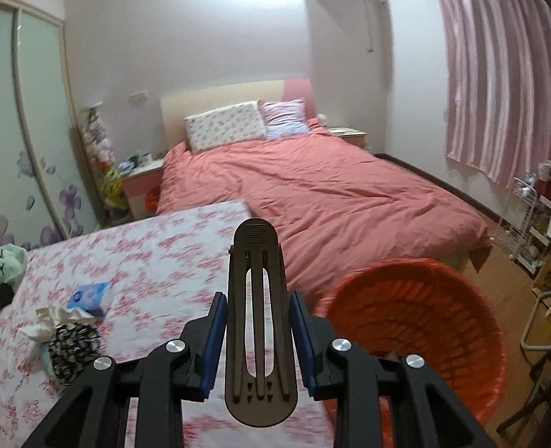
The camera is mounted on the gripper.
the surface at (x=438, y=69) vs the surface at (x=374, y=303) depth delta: 1.42 metres
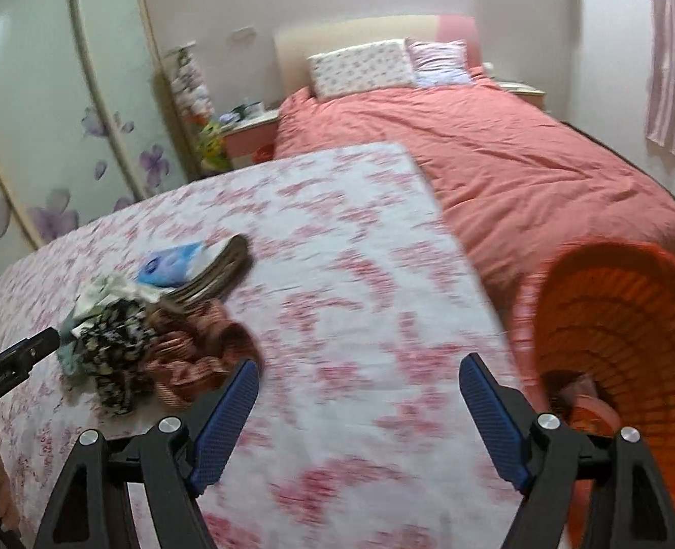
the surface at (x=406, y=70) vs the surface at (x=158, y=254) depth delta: 1.45 metres
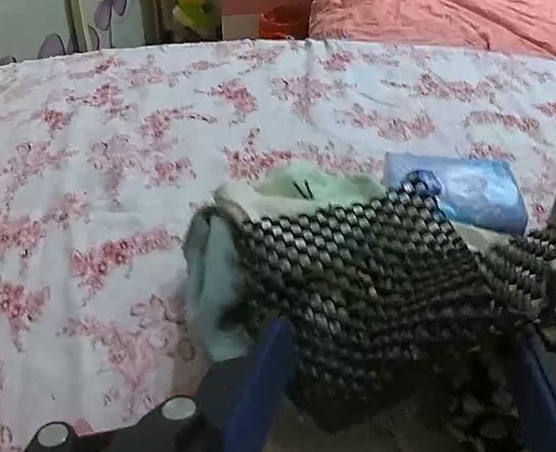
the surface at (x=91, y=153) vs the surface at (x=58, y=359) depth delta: 0.11 metres
